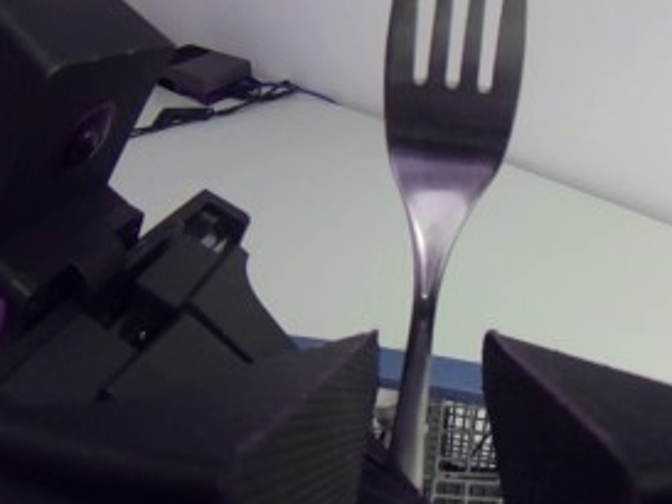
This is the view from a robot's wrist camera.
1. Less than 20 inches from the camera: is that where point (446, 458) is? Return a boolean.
true
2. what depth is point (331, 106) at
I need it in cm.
96.5 centimeters or so.
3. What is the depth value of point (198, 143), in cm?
Estimated at 89.8 centimeters.
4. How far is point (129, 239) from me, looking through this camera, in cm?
About 12.8 centimeters from the camera.
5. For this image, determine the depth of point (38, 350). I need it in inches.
About 3.8 inches.
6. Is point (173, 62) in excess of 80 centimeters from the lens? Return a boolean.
true
